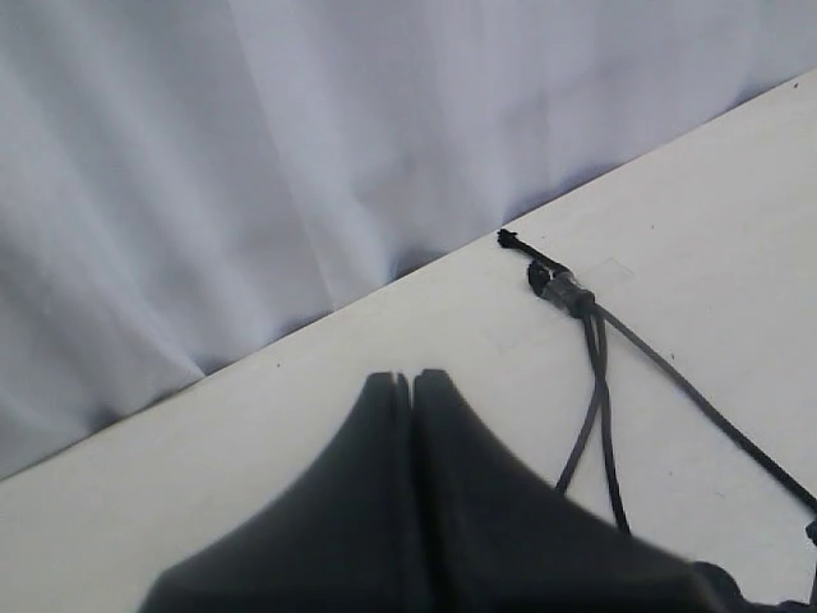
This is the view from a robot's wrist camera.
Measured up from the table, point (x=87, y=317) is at 124 millimeters.
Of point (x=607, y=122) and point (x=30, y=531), point (x=607, y=122) is higher.
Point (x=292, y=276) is 62 millimeters above the table.
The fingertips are 312 millimeters off the table.
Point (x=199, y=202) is 166 millimeters above the table.
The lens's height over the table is 416 millimeters.
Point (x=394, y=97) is 181 millimeters above the table.
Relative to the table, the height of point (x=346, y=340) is 0 millimeters.
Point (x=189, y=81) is 253 millimeters above the table.
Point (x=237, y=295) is 67 millimeters above the table.
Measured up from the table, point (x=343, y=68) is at 220 millimeters.
